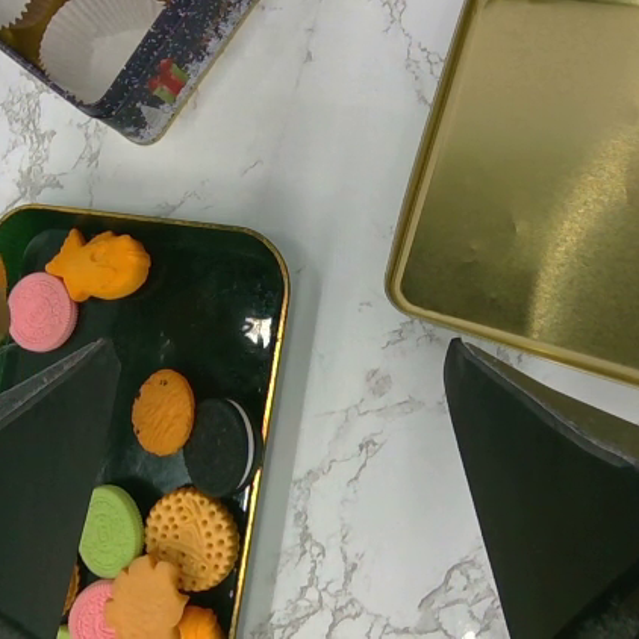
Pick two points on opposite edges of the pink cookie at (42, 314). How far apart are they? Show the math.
True size: about 4.4 cm
Edges: (42, 273), (42, 352)
Apparent size = 352 - 273 = 79 px
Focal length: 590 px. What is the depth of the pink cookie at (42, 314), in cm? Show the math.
Depth = focal length * true size / apparent size = 590 * 4.4 / 79 = 32.9 cm
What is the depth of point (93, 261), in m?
0.31
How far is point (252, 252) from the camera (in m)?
0.30
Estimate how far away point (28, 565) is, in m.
0.10
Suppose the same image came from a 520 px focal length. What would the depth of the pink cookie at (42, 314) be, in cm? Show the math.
Depth = focal length * true size / apparent size = 520 * 4.4 / 79 = 29.0 cm
